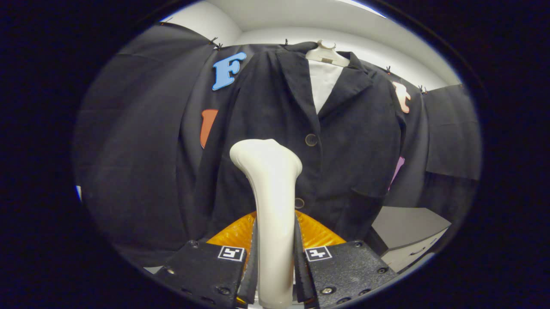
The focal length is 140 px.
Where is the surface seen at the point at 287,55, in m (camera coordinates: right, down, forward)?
(0.019, -0.260, 0.224)

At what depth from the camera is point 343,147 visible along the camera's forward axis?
0.229 metres

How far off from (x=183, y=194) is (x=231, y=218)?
32.69 inches

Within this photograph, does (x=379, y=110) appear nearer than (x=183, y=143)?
Yes

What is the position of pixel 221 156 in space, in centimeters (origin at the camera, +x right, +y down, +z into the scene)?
(-11.3, -0.1, 25.7)

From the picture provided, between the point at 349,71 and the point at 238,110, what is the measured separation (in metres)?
0.274

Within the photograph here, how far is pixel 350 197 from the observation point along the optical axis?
219 mm

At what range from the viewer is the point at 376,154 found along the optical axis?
22.6 centimetres

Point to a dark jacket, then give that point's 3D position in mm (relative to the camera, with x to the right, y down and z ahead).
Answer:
[343,150], at (116, -13, 229)

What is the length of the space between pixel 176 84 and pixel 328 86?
887 mm

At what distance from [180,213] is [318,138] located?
3.781 feet

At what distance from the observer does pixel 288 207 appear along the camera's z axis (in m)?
0.111

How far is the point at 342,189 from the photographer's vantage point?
0.727 ft

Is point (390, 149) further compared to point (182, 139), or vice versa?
point (182, 139)

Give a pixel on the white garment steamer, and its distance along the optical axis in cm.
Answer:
[268, 193], 11.4 cm

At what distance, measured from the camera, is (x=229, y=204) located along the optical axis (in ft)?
0.785

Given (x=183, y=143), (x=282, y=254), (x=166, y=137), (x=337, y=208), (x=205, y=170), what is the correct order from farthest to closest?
(x=183, y=143), (x=166, y=137), (x=205, y=170), (x=337, y=208), (x=282, y=254)

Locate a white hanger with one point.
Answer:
[326,53]

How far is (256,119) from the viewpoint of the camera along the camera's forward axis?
242 mm

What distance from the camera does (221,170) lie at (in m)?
0.248
